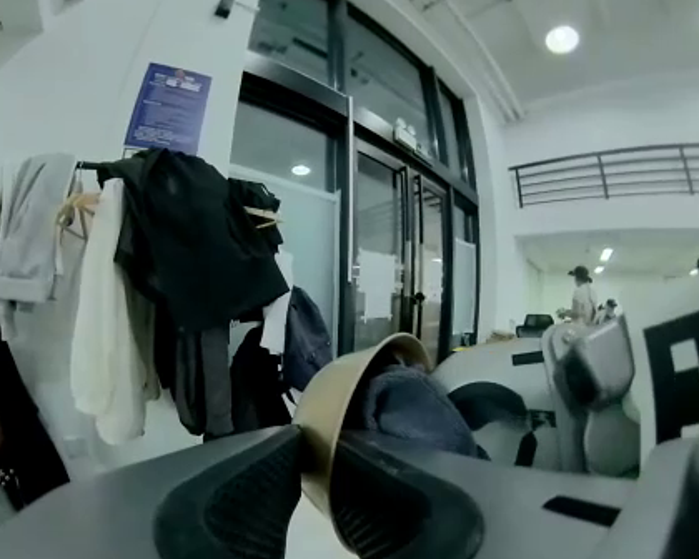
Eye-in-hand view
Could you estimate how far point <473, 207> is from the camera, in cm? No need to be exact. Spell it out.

Three hundred fifty-eight centimetres.

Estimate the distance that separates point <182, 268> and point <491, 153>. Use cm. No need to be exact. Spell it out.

Four hundred fifty-seven centimetres.

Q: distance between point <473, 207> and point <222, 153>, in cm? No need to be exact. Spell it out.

Three hundred fifty-six centimetres.

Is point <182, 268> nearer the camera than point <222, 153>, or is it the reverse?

Point <182, 268>.

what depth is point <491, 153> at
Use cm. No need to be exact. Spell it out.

Three hundred sixty-six centimetres.

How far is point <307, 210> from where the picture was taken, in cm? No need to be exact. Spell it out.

One hundred sixty-nine centimetres.

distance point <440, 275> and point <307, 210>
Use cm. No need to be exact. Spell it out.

One hundred seventy-eight centimetres.

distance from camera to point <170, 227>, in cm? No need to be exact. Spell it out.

Fifty-two centimetres.

